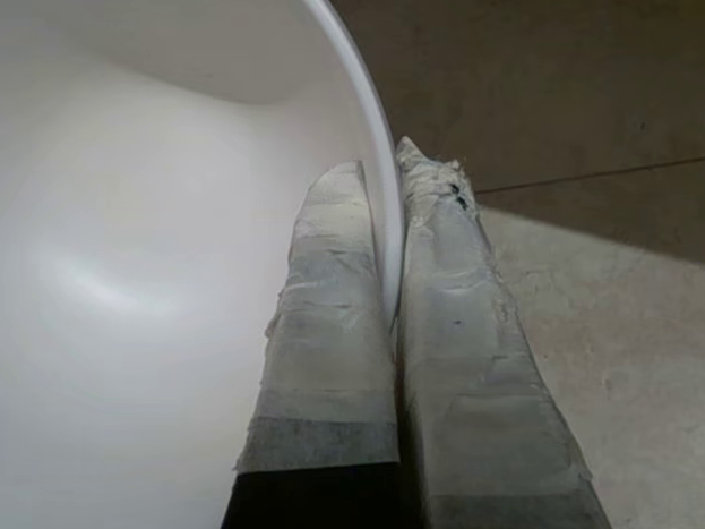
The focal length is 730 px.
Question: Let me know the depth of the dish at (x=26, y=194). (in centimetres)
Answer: It's roughly 15.9 cm from the lens.

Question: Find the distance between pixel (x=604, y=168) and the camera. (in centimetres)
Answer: Pixel (x=604, y=168) sits about 68.0 cm away.

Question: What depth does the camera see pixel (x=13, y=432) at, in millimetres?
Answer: Estimated at 144 mm.

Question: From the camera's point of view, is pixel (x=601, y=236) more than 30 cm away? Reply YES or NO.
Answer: YES

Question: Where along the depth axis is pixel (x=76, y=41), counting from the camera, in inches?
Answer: The camera is 5.8 in from pixel (x=76, y=41).

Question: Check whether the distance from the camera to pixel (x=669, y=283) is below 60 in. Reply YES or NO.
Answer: YES

